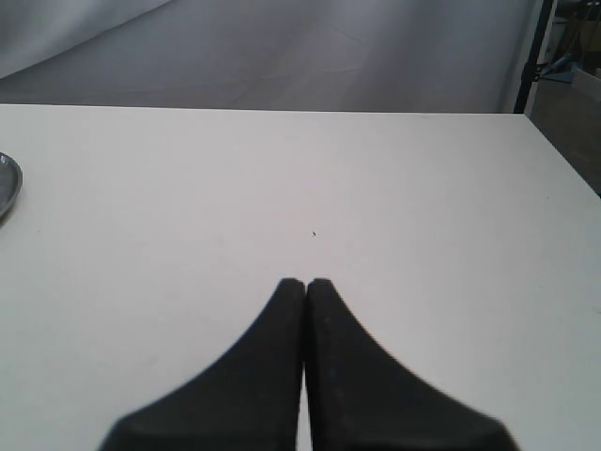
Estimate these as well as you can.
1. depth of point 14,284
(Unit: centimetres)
35.5 cm
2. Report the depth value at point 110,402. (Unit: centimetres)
28.1 cm
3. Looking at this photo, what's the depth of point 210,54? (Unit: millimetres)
924 mm
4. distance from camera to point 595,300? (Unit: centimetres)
36.6 cm
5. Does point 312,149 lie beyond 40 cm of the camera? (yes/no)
yes
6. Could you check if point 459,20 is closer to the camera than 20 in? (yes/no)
no
